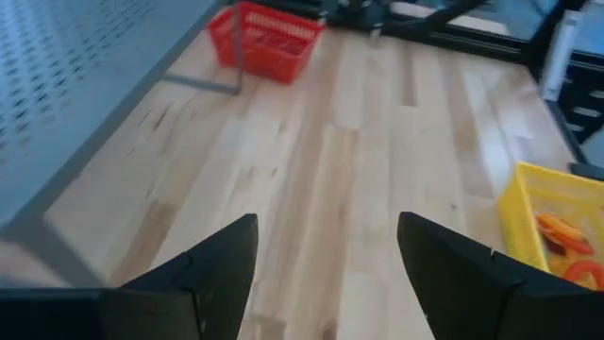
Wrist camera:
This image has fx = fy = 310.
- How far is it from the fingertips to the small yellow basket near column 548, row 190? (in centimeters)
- 35.5 cm
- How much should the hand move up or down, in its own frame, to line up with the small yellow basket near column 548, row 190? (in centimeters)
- down 8.0 cm
